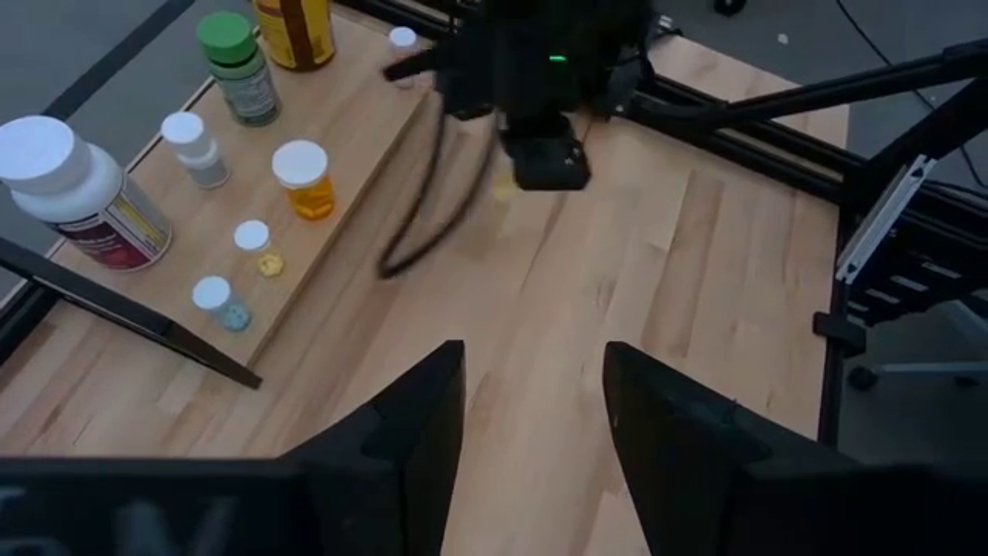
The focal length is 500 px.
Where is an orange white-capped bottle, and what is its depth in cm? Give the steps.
Pixel: (300, 161)
Edge pixels: (290, 143), (326, 215)
Span in pixels = sqrt((326 - 290)**2 + (215 - 143)**2) = 80 px
True span ~ 7.2 cm
Depth = focal length * true span / span in pixels = 500 * 7.2 / 80 = 45.0 cm
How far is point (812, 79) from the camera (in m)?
2.067
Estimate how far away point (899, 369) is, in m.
1.463
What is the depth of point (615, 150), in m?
0.617
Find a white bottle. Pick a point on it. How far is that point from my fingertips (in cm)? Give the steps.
Where the fingertips would meet: at (543, 370), depth ~ 11.0 cm
White bottle: at (70, 184), depth ~ 33.4 cm
Forward = object depth - fingertip depth = 33.4 - 11.0 = 22.4 cm
Right of the fingertips ~ -29.9 cm
Down from the fingertips ~ -8.6 cm
Total distance = sqrt(forward**2 + right**2 + down**2) = sqrt(22.4**2 + (-29.9)**2 + (-8.6)**2) = 38.3 cm
